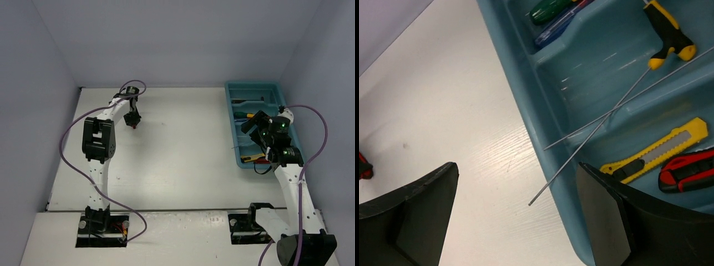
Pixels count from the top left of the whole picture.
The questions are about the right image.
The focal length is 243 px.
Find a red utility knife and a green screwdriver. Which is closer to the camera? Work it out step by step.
Red utility knife: pixel (689, 171), depth ≈ 25.0 cm
Green screwdriver: pixel (551, 5), depth ≈ 34.2 cm
Depths: 25.0 < 34.2
Closer: red utility knife
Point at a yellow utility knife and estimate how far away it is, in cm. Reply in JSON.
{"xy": [655, 153], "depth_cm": 27.8}
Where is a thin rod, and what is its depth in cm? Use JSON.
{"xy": [594, 131], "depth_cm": 26.3}
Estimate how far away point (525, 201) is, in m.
0.376
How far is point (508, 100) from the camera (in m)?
0.404
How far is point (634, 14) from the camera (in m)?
0.278
